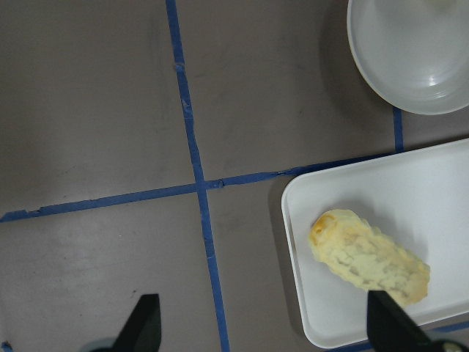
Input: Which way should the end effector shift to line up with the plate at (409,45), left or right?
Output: right
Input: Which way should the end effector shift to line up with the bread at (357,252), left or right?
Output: right
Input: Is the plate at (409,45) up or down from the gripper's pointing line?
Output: up
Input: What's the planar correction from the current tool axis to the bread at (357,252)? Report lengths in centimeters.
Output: 11.9 centimeters to the right; 4.4 centimeters down
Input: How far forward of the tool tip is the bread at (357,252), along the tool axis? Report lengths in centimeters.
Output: 20.5 centimeters
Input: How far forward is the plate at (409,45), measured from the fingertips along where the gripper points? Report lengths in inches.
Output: 9.5 inches
